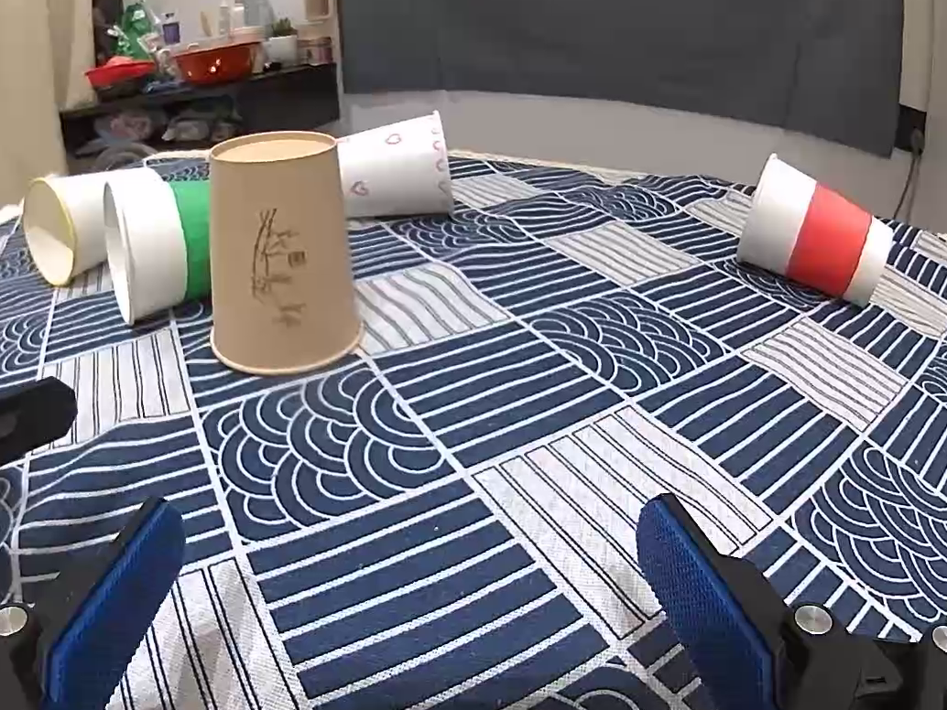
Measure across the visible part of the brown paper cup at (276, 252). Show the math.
Physical span ≈ 5.4 cm
Endpoints: (211, 253), (348, 252)
Apparent span = √((348 - 211)² + (253 - 252)²) = 137 px
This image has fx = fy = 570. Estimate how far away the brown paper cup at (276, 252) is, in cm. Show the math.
Depth = focal length × physical span / apparent span = 570 × 5.4 / 137 = 22.5 cm
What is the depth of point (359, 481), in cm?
17.3
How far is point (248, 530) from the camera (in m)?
0.156
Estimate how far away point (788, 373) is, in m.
0.206
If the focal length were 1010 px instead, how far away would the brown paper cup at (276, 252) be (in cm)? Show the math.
Depth = focal length × physical span / apparent span = 1010 × 5.4 / 137 = 39.8 cm
